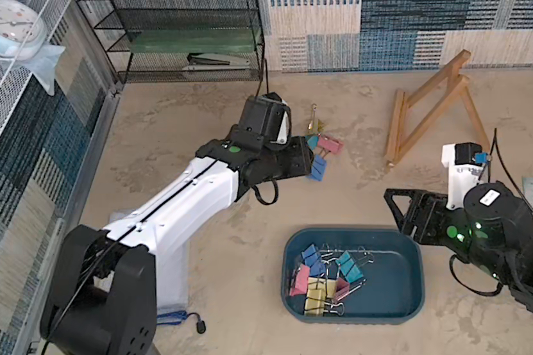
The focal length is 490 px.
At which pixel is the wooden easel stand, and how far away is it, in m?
(395, 147), 1.026 m
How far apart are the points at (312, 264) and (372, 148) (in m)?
0.305
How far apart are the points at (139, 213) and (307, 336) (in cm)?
45.7
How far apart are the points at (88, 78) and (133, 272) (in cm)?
85.5
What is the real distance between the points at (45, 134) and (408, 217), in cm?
76.0
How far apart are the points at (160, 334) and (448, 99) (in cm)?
66.3
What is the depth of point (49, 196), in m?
0.993
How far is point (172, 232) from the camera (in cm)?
51.5
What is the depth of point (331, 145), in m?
1.071
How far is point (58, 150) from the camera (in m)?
1.026
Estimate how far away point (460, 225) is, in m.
0.626
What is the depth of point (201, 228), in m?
0.576
